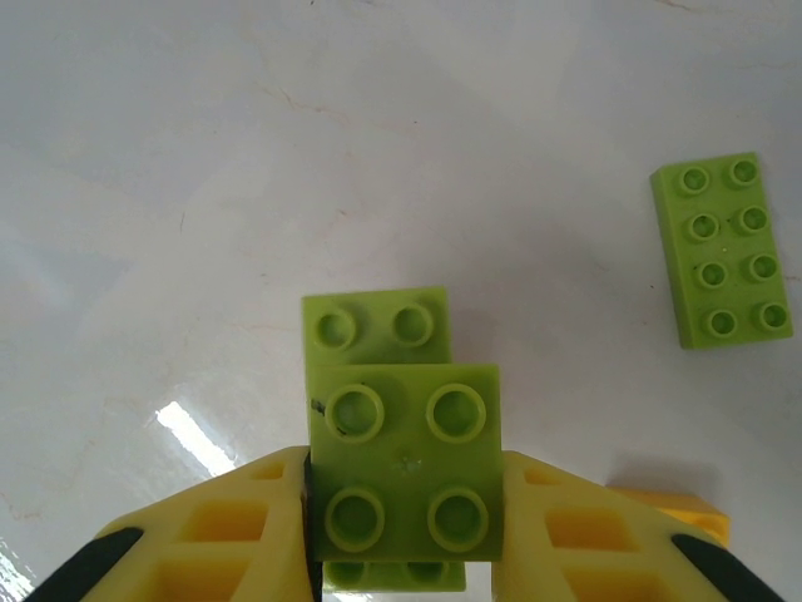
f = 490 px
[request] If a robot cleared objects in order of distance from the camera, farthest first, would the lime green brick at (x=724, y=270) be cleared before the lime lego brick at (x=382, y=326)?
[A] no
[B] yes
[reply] [B] yes
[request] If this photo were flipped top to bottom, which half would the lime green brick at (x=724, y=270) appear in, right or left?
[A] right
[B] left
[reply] [A] right
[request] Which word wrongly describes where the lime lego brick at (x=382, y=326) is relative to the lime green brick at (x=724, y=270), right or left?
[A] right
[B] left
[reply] [A] right
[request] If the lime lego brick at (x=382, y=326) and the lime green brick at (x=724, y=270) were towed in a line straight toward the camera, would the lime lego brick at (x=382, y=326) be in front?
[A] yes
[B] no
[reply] [A] yes
